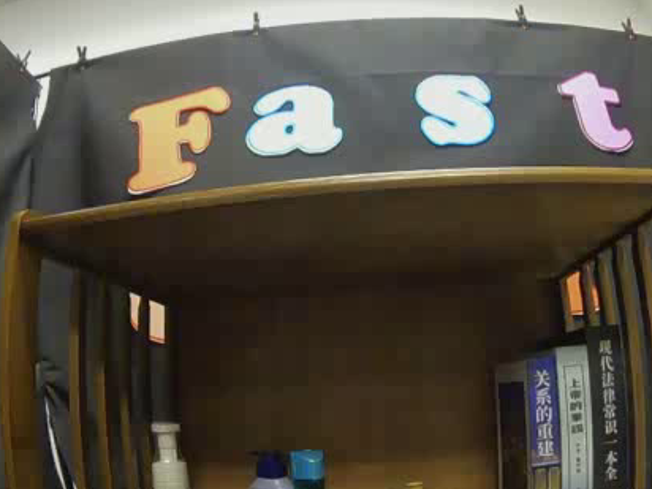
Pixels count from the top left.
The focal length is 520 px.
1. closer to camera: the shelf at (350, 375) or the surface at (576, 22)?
The shelf at (350, 375), I think.
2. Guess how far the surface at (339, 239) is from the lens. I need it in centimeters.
Roughly 50.2 cm.
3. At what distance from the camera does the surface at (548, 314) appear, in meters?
Maybe 0.678 m.
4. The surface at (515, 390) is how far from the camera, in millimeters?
It's 525 mm away.
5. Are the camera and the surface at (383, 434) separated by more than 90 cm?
nope
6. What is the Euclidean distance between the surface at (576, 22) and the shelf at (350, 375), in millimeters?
Approximately 1677 mm.
